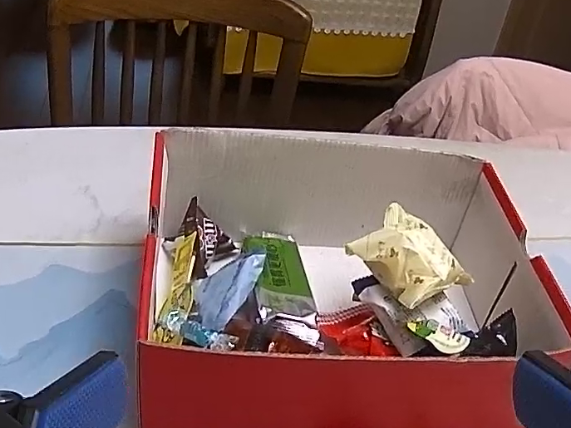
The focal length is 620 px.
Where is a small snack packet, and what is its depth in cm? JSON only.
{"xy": [404, 253], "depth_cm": 42.8}
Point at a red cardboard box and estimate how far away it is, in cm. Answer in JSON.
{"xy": [321, 193], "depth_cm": 53.1}
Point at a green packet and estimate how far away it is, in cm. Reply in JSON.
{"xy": [284, 287], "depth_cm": 47.3}
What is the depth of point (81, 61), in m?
2.285
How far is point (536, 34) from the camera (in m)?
2.475
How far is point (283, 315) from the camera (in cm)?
44.2
